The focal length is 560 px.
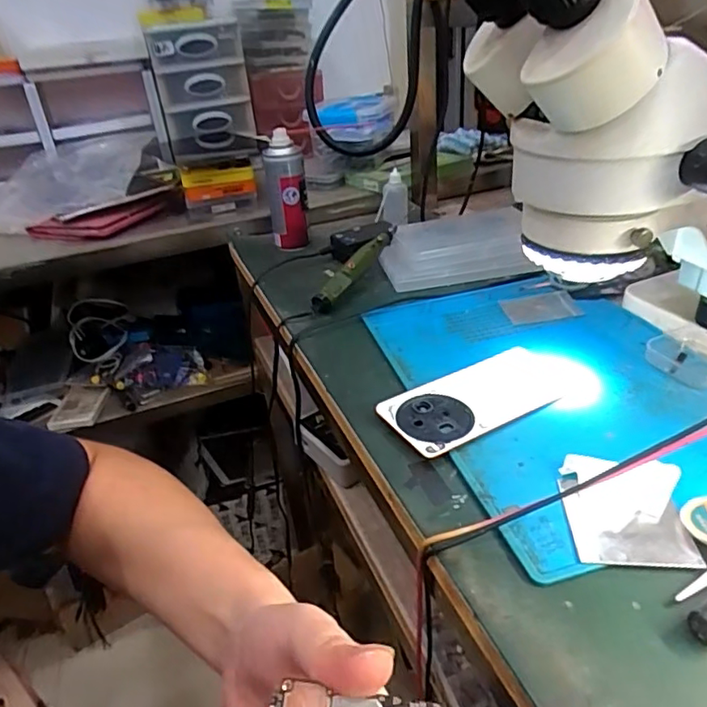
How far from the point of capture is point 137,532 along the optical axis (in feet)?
1.151

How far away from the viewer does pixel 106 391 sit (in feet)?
3.022

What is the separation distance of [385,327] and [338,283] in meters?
0.079

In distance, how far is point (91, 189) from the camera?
0.874 meters

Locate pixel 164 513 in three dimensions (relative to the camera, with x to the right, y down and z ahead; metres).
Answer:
(-0.121, 0.103, 0.361)

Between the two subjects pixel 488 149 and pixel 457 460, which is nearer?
pixel 457 460

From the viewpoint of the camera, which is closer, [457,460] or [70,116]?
[457,460]

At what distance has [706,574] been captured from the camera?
1.014 feet

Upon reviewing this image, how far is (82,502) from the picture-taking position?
36.0 centimetres

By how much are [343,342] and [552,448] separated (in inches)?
9.25

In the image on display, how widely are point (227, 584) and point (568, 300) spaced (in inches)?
17.73

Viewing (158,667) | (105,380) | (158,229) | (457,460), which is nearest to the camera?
(457,460)

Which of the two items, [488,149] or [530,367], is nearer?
[530,367]

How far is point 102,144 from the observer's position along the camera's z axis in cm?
99.3

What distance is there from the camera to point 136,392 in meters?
0.929

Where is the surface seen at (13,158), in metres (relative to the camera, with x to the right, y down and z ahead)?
(-0.610, -0.349, 1.008)

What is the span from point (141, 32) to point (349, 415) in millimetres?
900

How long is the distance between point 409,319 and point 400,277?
7.9cm

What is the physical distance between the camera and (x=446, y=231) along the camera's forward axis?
0.675 m

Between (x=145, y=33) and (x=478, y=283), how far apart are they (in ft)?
2.547

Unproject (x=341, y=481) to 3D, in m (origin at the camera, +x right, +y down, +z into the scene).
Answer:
(-0.012, 0.136, 0.596)

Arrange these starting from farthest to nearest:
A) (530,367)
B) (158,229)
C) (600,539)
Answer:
(158,229), (530,367), (600,539)

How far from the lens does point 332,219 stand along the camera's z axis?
0.871 m
